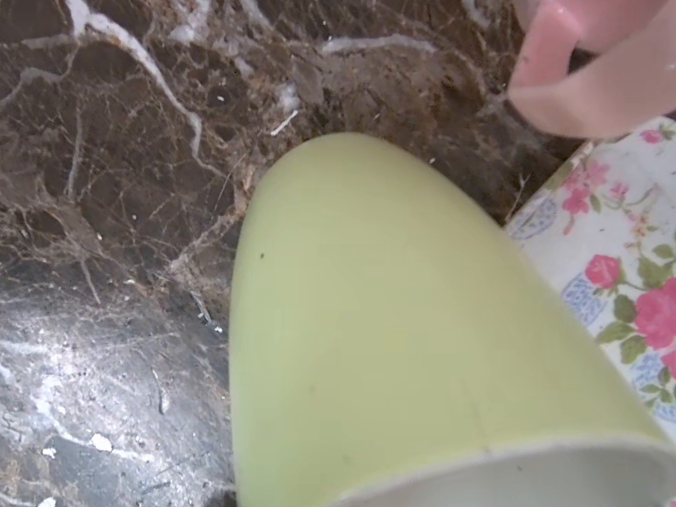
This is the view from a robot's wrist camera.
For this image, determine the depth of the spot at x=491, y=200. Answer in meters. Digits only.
0.192
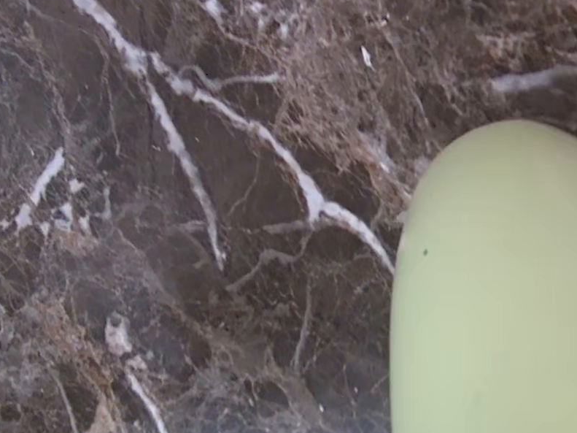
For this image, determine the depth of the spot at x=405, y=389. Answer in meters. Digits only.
0.088
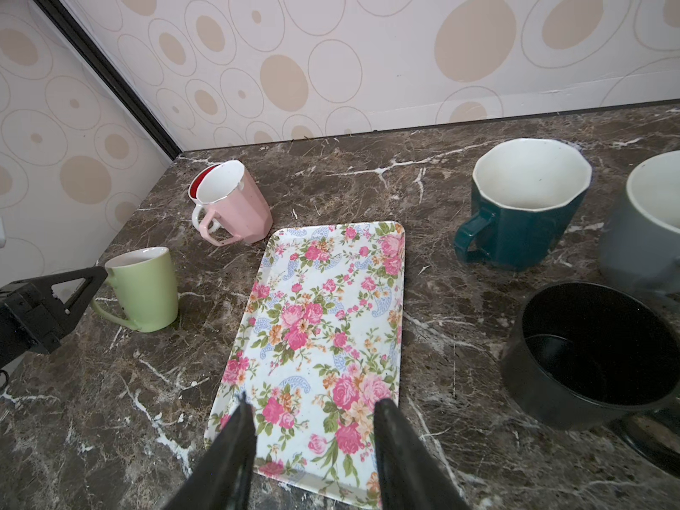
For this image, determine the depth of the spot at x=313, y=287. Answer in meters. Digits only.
0.394
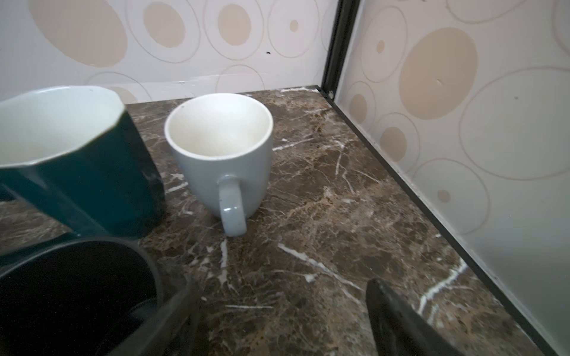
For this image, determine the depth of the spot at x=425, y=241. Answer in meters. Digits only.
0.217
